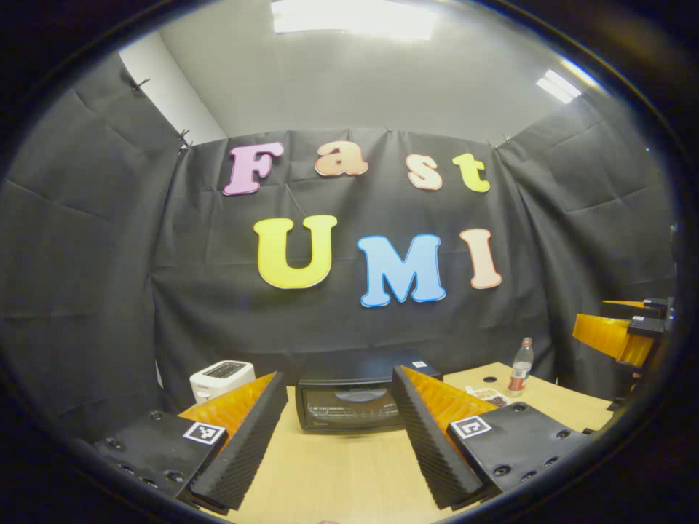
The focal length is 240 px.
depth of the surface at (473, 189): 111.8 cm.
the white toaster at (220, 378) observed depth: 52.2 cm.
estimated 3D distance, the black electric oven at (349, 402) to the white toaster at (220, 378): 37.8 cm.
